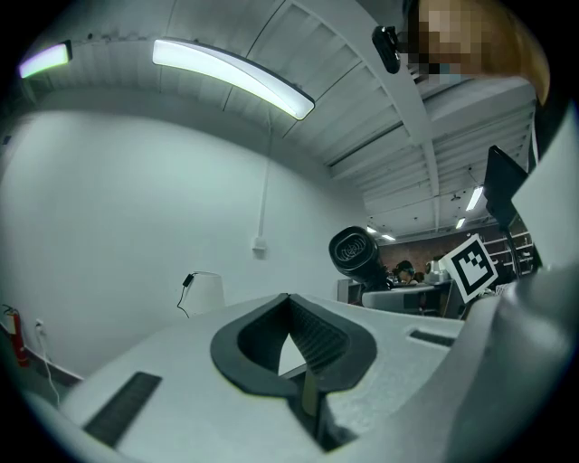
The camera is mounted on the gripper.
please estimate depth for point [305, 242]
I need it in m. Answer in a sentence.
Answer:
The depth of point [305, 242] is 1.32m.
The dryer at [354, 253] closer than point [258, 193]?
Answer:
yes
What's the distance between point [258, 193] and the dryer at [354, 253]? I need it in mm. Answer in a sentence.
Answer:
Measured in 3D, the distance from point [258, 193] to the dryer at [354, 253] is 1050mm.
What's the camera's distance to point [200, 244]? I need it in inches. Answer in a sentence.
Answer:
The camera is separated from point [200, 244] by 31in.
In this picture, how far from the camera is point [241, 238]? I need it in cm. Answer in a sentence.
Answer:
Point [241, 238] is at a depth of 96cm.
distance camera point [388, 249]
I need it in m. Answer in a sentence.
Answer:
From the viewpoint of this photo, point [388, 249] is 6.27m away.
